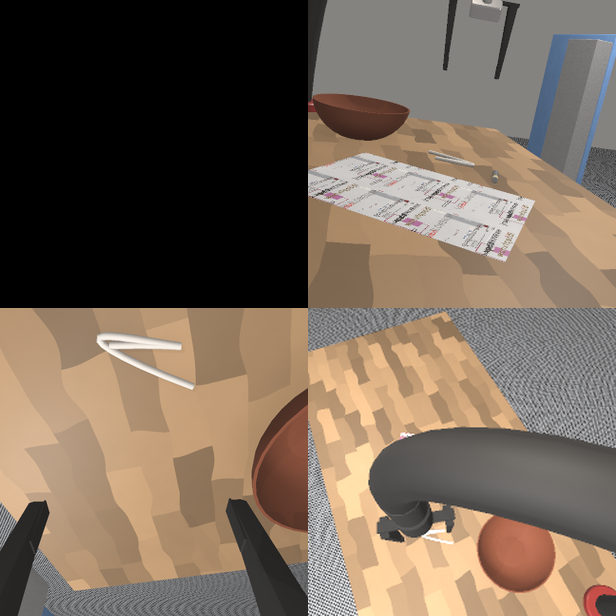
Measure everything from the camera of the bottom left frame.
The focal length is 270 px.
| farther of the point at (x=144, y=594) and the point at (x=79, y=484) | The point at (x=144, y=594). |
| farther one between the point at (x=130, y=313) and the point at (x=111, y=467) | The point at (x=111, y=467). |
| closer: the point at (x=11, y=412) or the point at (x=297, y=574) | The point at (x=11, y=412). |
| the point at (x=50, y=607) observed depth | 89.6 inches. |
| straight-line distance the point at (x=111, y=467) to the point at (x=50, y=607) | 96.8 inches. |
